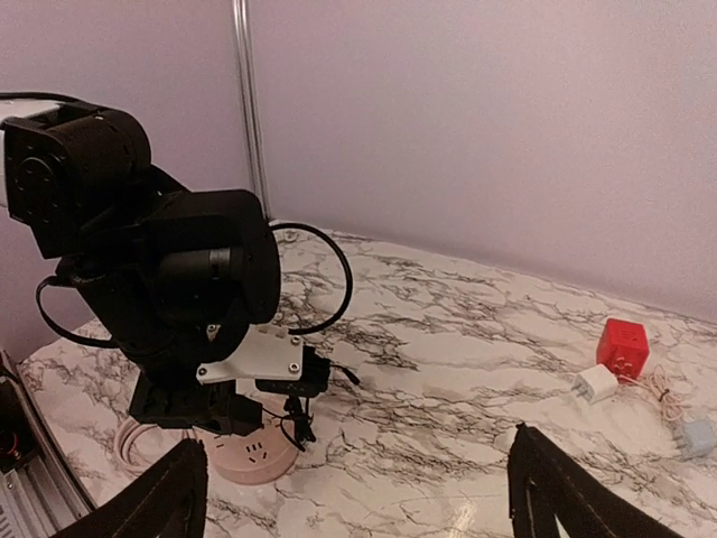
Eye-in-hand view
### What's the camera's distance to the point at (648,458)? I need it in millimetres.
~303 millimetres.

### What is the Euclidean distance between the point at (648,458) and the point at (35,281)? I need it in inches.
~38.1 inches.

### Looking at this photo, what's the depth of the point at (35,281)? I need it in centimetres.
~55.4 centimetres.

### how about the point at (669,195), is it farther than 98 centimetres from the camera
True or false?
False.

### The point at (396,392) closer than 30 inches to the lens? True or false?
True.

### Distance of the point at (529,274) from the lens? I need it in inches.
~26.7 inches.

